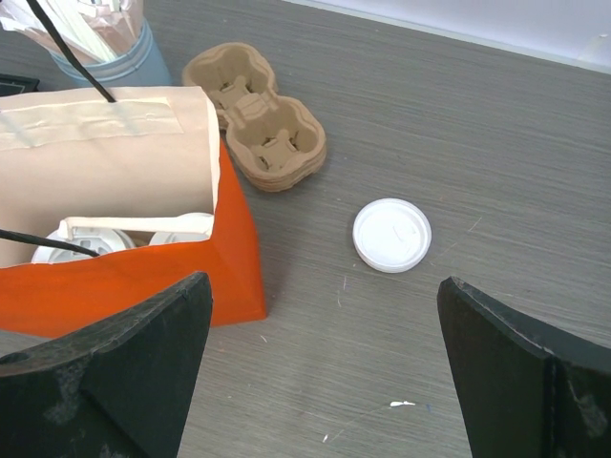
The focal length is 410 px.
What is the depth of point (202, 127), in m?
0.305
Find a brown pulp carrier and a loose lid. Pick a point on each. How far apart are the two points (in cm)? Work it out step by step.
Brown pulp carrier: at (261, 129), depth ≈ 51.5 cm
Loose lid: at (393, 236), depth ≈ 50.0 cm
Offset across the image ≈ 21.1 cm
Depth offset = 51.5 - 50.0 = 1.5 cm
Total distance = √(offset across the image² + depth offset²) = √(21.1² + 1.5²) = 21.2 cm
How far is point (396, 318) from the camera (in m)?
0.485
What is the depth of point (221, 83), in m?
0.560
